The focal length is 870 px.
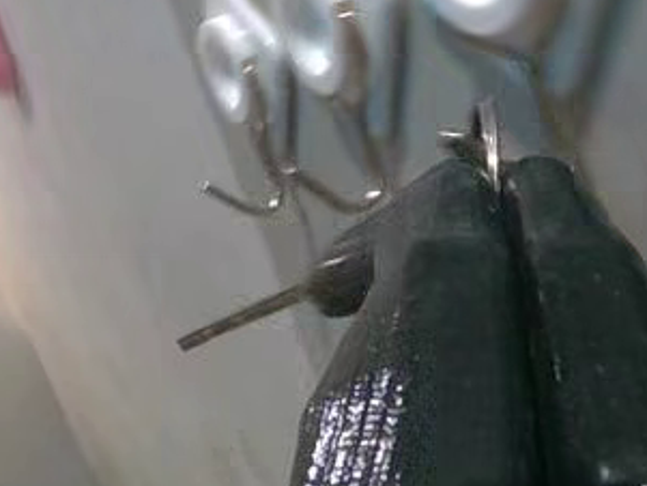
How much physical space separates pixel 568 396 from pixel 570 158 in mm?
75

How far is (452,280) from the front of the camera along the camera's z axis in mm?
69

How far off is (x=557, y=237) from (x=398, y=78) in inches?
3.72

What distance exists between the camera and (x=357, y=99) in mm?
172

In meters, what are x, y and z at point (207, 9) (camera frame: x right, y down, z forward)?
(-0.031, -0.063, 0.235)

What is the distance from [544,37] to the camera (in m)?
0.119

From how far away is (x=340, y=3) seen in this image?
160 millimetres

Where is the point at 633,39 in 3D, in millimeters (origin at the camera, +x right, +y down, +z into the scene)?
(41, -27, 109)

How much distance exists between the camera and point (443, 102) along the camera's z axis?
0.506 feet

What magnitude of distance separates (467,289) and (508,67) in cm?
7.1

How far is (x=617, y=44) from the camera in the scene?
0.112m

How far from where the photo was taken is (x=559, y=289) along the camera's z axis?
69 mm

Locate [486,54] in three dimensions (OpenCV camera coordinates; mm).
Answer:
(26, -30, 133)

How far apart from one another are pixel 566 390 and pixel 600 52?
68 mm

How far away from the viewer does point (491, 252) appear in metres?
0.073

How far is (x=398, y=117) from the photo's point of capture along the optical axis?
170 millimetres
